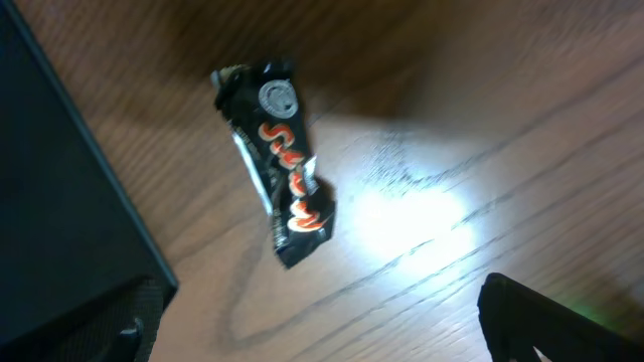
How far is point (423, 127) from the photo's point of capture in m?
0.14

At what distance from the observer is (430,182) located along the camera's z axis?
0.15 m

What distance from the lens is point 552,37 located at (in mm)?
122

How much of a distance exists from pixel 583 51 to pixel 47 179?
0.805 ft

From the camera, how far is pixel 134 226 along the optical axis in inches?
6.67

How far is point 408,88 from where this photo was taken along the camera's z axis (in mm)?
133

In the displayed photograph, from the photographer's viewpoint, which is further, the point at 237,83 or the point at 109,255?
the point at 109,255

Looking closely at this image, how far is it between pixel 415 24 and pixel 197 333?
0.655ft

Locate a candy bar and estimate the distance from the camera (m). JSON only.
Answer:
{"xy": [278, 161], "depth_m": 0.123}

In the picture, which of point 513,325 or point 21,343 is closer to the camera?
point 21,343

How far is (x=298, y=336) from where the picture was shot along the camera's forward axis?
0.19 m

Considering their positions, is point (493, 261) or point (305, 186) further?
point (493, 261)

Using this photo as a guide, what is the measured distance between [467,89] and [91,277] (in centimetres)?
21.6

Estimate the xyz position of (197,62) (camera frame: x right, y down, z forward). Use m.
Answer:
(-0.051, -0.049, 0.137)

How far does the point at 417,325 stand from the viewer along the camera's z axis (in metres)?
0.18

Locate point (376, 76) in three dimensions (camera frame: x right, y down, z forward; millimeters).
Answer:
(24, -42, 133)

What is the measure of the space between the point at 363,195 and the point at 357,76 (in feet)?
0.17

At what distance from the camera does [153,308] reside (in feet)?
0.30
